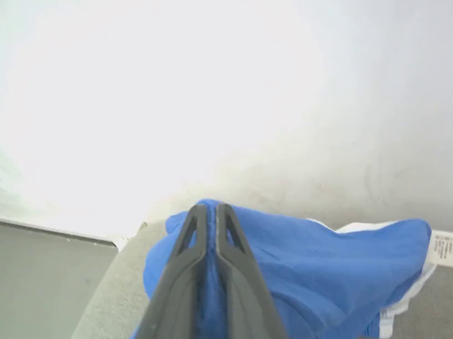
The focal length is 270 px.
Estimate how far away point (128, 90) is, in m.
0.361
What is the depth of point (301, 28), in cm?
24.1
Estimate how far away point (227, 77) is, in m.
0.304
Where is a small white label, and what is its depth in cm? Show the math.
Pixel: (448, 249)
Edges: (445, 267), (450, 232)
Size in the image = √((450 − 445)² + (267 − 232)²) = 35 px
Physical size ≈ 2.8 cm
Distance = focal length × physical size ÷ size in the image = 270 × 2.8 ÷ 35 = 21.6 cm
